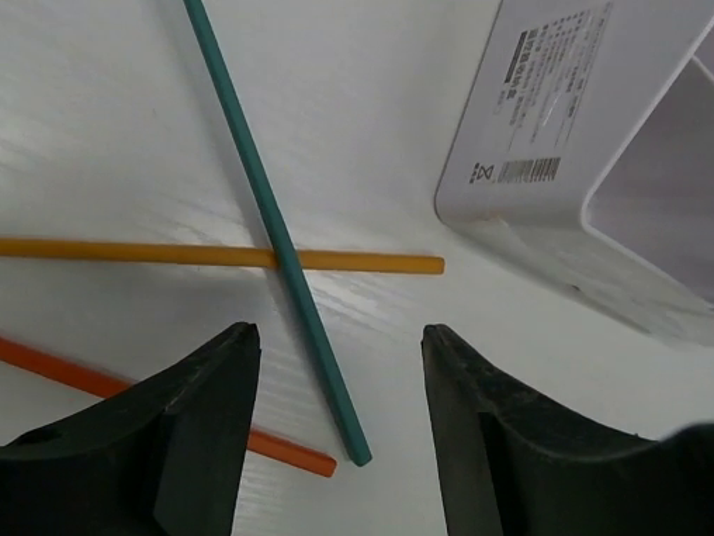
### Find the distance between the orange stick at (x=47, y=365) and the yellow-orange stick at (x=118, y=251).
That's roughly 3.7 cm.

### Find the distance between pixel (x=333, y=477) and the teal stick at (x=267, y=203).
That's roughly 10.5 cm.

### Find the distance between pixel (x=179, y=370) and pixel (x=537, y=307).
That's roughly 18.9 cm.

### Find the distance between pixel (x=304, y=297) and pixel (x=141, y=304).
That's roughly 5.1 cm.

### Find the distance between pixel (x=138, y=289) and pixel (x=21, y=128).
That's roughly 5.3 cm.

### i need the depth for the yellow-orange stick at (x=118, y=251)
Estimated at 15.9 cm.

